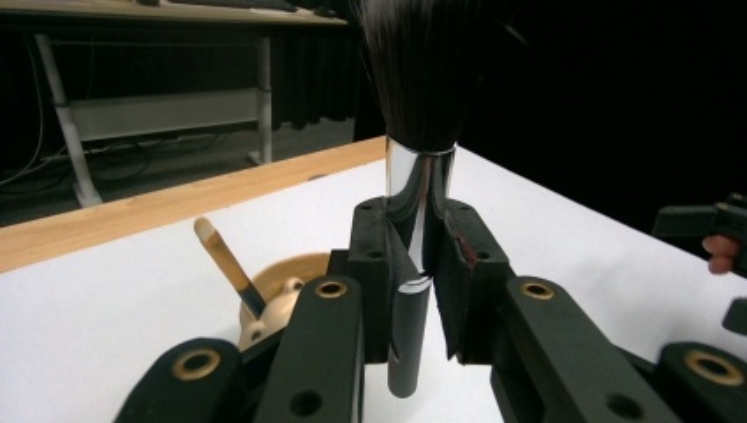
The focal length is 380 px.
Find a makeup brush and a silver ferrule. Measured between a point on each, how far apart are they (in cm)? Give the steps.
Makeup brush: at (207, 231), depth ≈ 14.1 cm
Silver ferrule: at (418, 171), depth ≈ 8.3 cm
Gap in the image plane ≈ 7.3 cm
Depth gap = 14.1 - 8.3 = 5.8 cm
Total distance = √(gap in the image plane² + depth gap²) = √(7.3² + 5.8²) = 9.3 cm
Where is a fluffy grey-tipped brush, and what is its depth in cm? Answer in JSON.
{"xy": [423, 34], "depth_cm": 6.5}
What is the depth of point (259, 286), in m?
0.221
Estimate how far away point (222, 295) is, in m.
0.305
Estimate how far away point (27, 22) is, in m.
0.755
